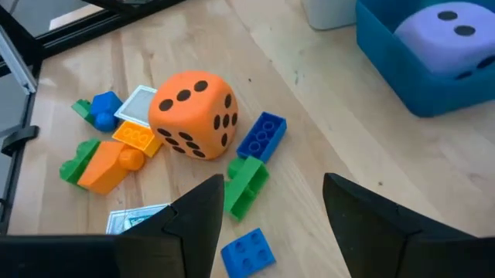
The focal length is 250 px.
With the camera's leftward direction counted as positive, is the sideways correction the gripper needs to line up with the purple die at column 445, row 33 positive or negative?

negative

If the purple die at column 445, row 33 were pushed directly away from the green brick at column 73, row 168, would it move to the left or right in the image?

right

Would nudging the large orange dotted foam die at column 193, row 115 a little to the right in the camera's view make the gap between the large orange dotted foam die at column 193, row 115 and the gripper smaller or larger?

smaller

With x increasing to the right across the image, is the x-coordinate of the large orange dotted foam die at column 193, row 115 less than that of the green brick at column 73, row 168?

no

